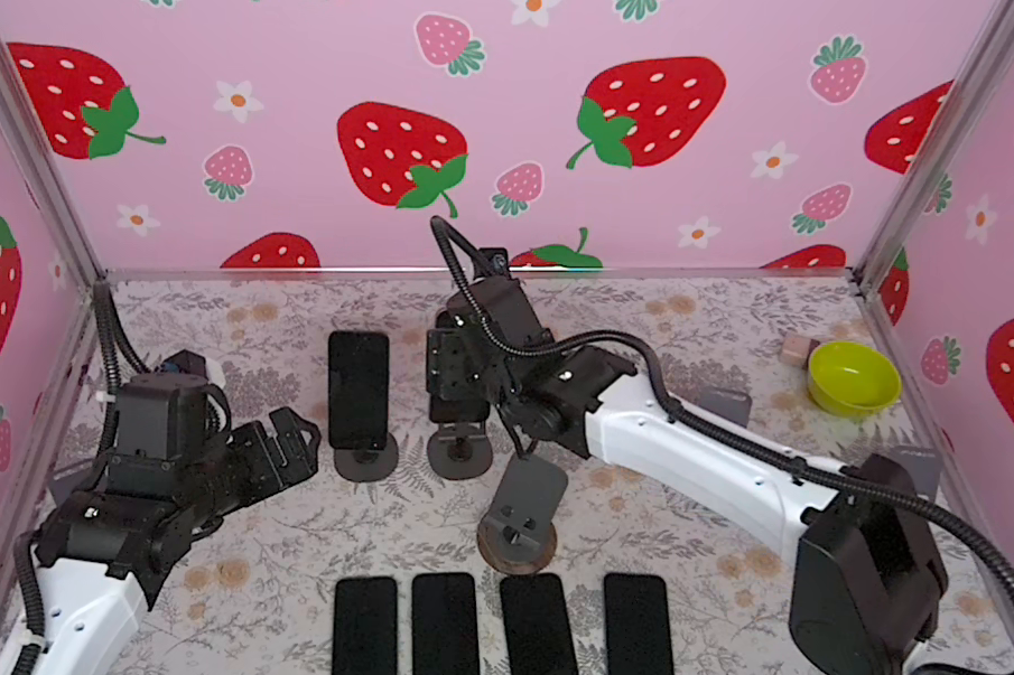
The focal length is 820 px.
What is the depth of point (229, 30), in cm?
98.4
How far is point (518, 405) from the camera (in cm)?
66.8
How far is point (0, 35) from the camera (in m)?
0.965
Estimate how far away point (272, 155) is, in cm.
111.9
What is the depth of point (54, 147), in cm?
109.3
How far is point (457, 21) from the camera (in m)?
0.973
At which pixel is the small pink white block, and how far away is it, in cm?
(794, 347), 112.2 cm
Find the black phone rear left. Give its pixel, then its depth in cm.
(360, 363), 95.5 cm
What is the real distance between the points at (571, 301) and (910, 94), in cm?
50.7
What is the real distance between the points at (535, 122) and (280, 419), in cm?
58.0
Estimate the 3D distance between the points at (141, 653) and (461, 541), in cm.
36.9
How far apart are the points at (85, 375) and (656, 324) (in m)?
0.809
